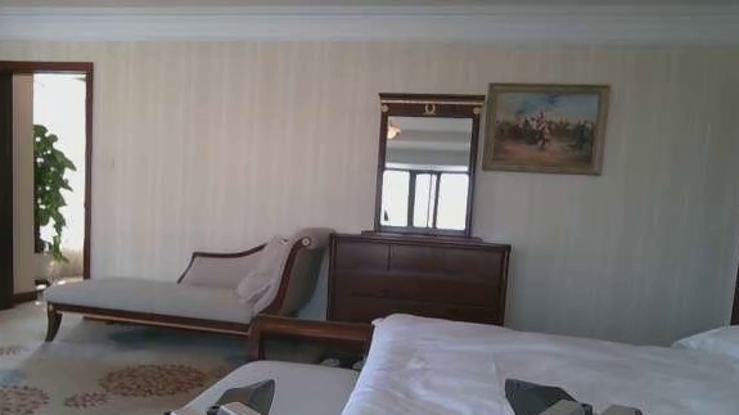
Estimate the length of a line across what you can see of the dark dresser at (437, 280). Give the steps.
Actual size ≈ 113.5 cm
Edge pixels: (330, 275), (505, 284)
Size in the image = √((505 - 330)² + (284 - 275)²) = 175 px
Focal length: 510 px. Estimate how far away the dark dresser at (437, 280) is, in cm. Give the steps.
Distance = focal length · actual size / size in the image = 510 · 113.5 / 175 = 330.8 cm
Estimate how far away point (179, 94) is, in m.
3.935
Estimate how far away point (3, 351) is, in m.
3.144
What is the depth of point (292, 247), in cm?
311.7
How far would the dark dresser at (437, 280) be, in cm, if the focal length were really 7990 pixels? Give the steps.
Distance = focal length · actual size / size in the image = 7990 · 113.5 / 175 = 5182.1 cm
